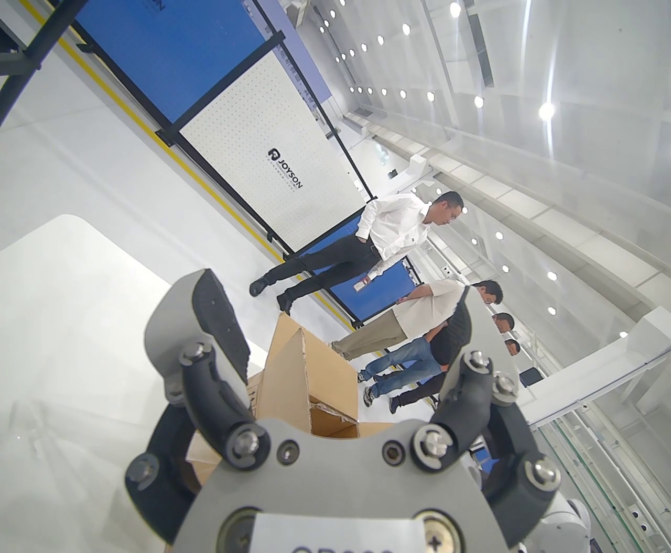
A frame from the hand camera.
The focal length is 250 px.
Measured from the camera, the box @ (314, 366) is 515 mm away.
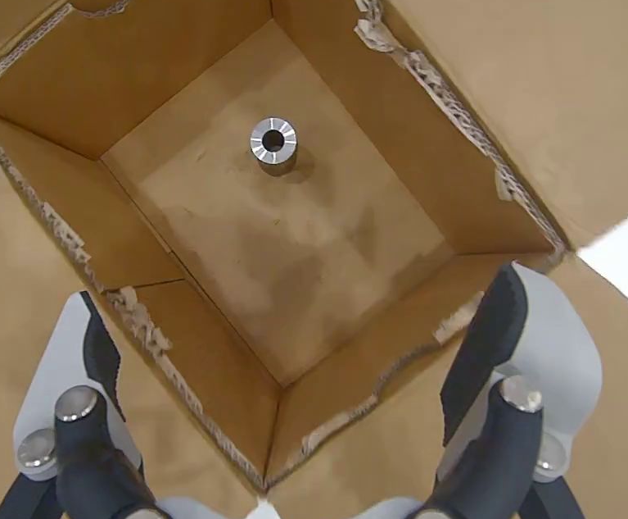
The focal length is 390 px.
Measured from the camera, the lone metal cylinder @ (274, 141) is 341 mm away.
